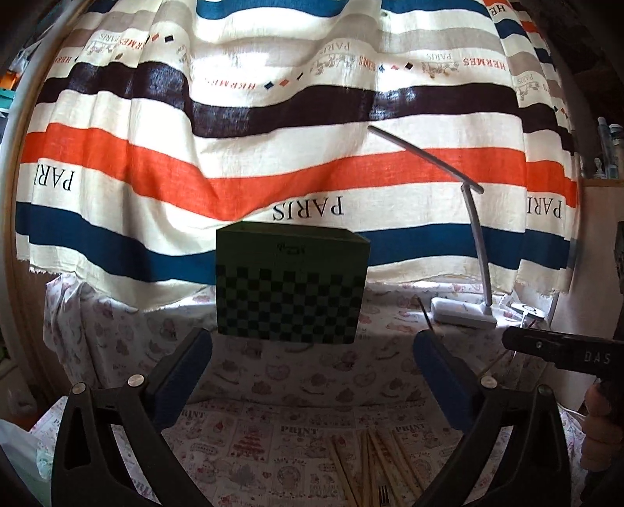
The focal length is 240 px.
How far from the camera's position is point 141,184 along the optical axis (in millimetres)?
247

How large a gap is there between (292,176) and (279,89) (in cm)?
14.9

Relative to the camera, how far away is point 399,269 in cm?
42.0

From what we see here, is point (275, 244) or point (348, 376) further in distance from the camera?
point (348, 376)

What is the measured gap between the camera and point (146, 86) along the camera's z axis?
19.8cm

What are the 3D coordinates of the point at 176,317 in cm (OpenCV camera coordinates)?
(-19.1, 8.1, 29.8)

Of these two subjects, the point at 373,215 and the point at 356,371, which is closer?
the point at 356,371

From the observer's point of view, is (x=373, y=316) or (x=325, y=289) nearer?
(x=325, y=289)

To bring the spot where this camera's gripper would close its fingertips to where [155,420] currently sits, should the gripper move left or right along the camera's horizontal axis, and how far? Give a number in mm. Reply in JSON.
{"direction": "left", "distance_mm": 50}

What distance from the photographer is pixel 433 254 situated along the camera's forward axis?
1.365 ft

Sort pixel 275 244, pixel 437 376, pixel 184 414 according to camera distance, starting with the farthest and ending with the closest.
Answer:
pixel 184 414
pixel 275 244
pixel 437 376

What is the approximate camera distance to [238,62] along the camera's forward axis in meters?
0.285

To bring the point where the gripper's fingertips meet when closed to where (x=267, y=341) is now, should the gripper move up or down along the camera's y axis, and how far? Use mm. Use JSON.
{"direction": "down", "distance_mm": 73}

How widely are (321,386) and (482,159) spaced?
0.463m

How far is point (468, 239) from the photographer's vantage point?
38.1 cm

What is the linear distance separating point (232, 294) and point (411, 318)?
0.286 m

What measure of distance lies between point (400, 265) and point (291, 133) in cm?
29.2

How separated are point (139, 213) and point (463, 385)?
0.365 m

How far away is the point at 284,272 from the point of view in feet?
0.862

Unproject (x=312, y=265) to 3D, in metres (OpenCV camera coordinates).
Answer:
(0.003, 0.006, 0.263)

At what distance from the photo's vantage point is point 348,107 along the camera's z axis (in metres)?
0.312

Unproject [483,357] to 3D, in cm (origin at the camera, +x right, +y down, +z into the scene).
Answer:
(33.0, 18.5, 34.4)

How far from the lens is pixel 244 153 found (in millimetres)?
292

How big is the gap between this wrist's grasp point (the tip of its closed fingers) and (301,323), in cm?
15.4

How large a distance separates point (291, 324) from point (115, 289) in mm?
268

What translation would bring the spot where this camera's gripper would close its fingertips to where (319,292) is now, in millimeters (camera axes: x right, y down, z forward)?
(10, 1, 140)

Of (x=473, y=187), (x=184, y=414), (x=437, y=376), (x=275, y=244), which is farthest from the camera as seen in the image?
(x=473, y=187)
